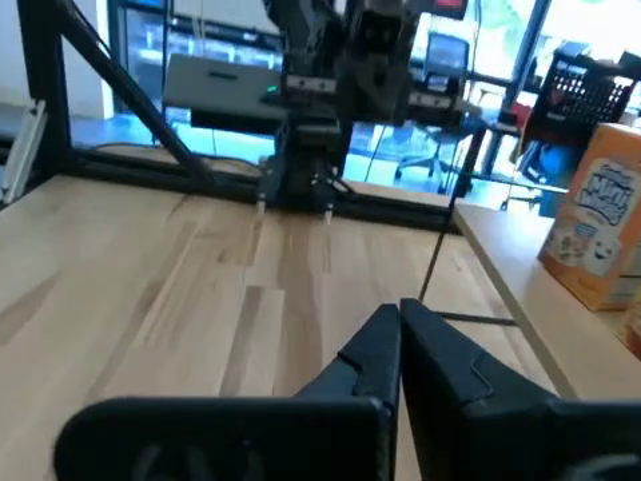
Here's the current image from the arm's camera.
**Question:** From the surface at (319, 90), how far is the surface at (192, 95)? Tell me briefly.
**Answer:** ~68.2 cm

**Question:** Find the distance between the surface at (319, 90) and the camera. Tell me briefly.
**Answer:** Close to 43.0 cm.

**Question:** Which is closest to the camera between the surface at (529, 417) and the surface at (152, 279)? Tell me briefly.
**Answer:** the surface at (529, 417)

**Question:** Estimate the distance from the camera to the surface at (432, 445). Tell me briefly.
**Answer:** Around 7.3 cm.

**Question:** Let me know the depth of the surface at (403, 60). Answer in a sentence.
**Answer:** I'd estimate 43.1 cm.

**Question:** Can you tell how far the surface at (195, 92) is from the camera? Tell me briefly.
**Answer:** Depth: 104.7 cm.

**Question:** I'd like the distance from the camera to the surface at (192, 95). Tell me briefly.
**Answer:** Depth: 101.9 cm.

